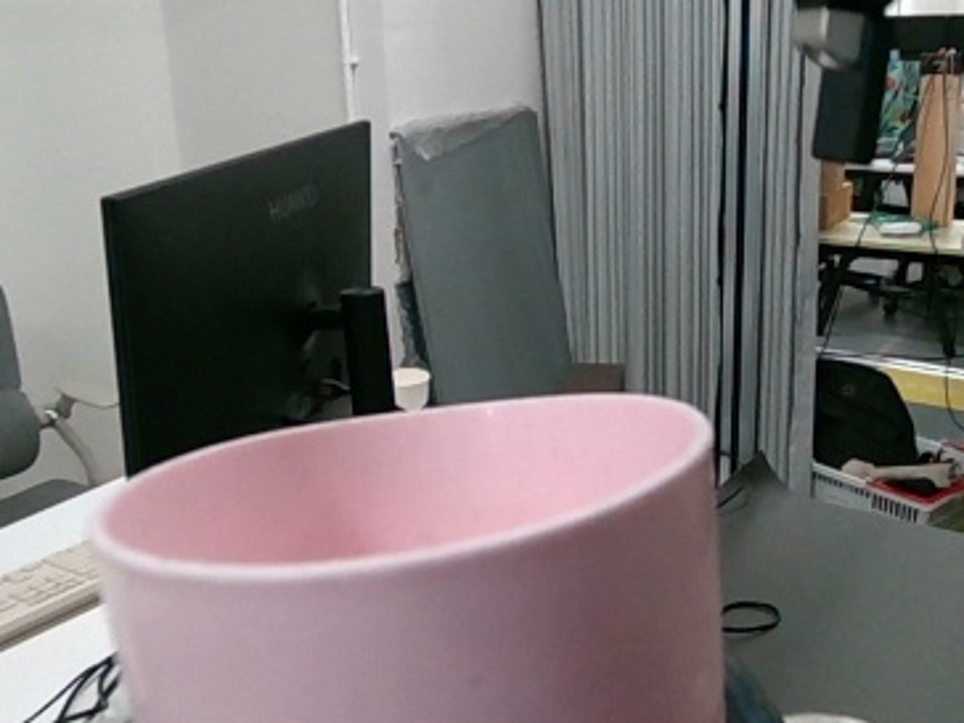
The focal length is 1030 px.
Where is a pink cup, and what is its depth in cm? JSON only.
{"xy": [417, 639], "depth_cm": 9.2}
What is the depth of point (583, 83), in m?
2.580
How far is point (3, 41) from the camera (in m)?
2.246
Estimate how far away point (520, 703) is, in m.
0.096
